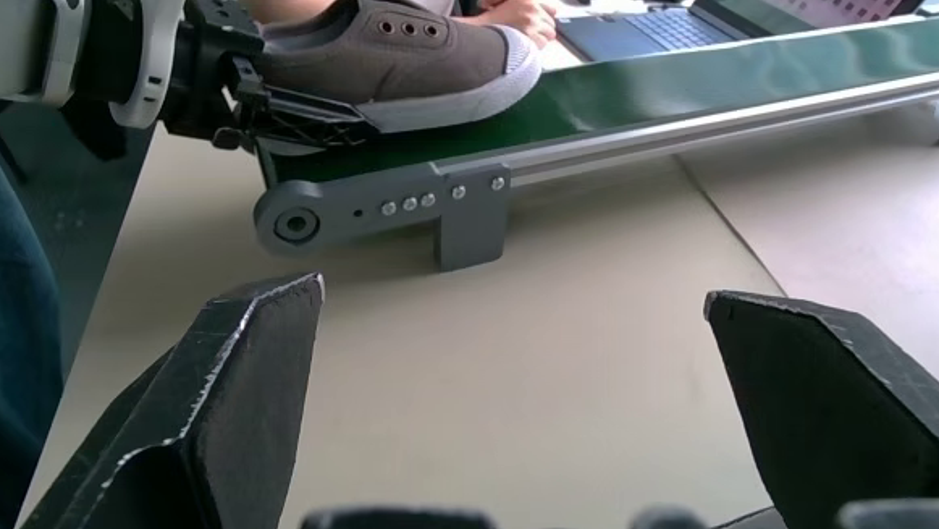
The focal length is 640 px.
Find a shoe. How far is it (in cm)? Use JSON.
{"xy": [411, 67], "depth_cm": 31.6}
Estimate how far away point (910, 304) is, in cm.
37.3
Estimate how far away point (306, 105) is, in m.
0.298
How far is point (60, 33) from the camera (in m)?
0.239
